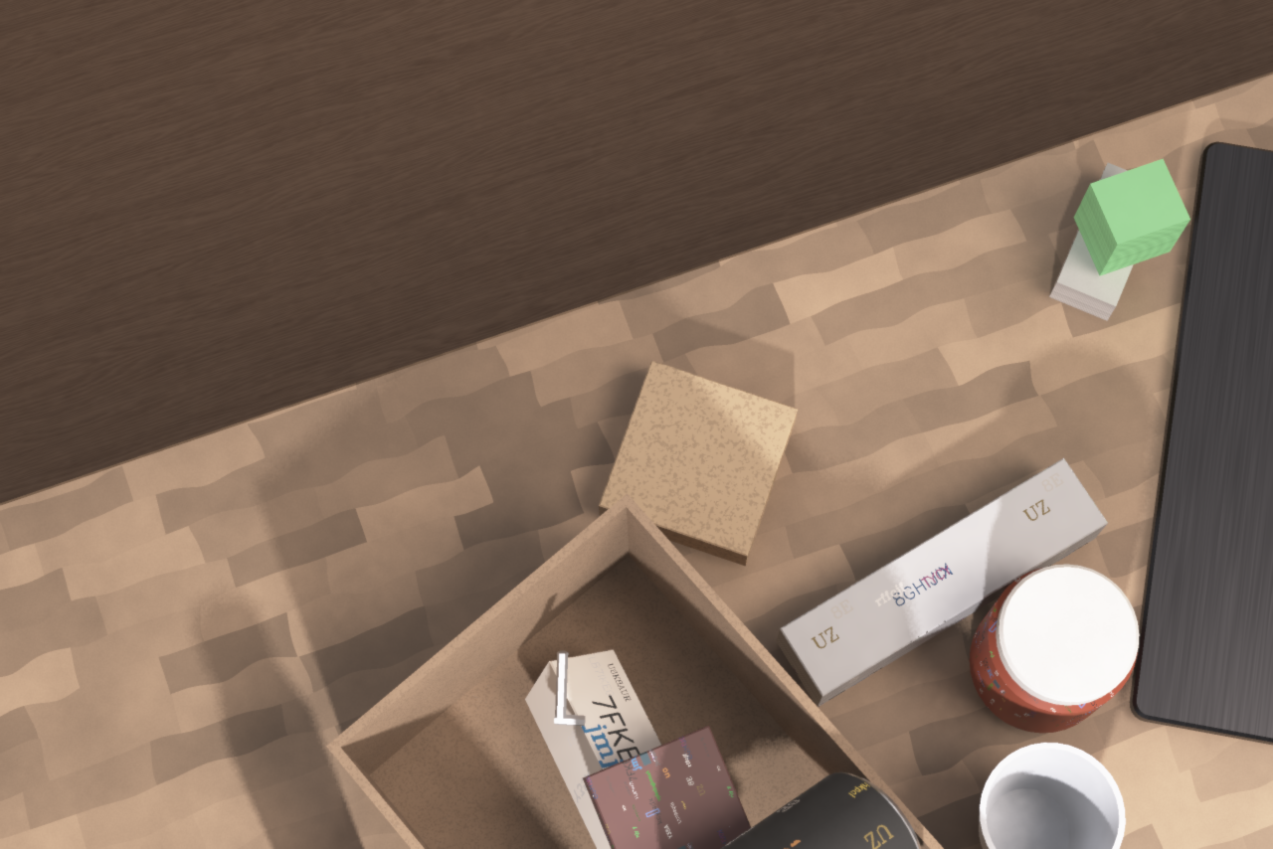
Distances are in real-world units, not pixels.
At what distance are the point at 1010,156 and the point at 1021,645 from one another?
1253 mm

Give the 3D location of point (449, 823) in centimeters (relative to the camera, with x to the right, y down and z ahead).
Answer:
(-10.3, 22.0, 124.1)

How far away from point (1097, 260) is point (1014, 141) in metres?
1.079

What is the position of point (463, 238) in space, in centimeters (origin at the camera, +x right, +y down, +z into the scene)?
(-17.8, -19.2, 232.3)

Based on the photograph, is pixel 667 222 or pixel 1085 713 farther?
pixel 667 222

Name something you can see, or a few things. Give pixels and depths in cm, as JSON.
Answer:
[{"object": "jar", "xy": [1054, 648], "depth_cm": 116.6}, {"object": "box", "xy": [700, 460], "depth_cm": 127.0}]

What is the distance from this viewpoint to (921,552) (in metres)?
1.241

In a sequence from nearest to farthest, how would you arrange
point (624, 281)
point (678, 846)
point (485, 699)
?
1. point (678, 846)
2. point (485, 699)
3. point (624, 281)

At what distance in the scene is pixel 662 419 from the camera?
4.188 ft

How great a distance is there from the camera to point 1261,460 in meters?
1.283

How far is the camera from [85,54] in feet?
7.817

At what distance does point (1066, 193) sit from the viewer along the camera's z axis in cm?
134.1

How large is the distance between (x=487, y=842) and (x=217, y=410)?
111.9cm

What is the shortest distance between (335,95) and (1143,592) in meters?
1.321

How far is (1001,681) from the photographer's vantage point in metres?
1.185

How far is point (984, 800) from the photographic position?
3.804 ft

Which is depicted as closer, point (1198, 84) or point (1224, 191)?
point (1224, 191)

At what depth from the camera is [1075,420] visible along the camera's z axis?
1.303 metres
